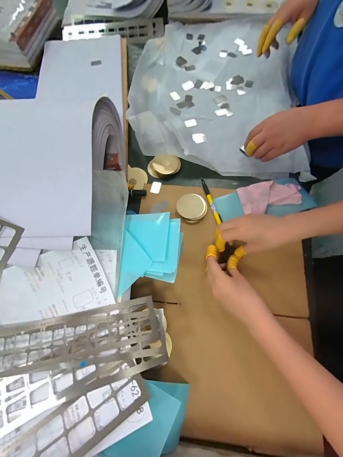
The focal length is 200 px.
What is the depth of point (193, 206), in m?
0.446
